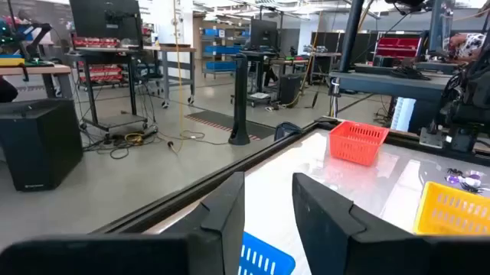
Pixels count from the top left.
Projected onto the approach axis, the distance from the fingertips to the blue basket at (264,260) comes to 8.6 centimeters.
As shown by the wrist cam, the gripper reaches the blue basket at (264,260) in aim by moving down.
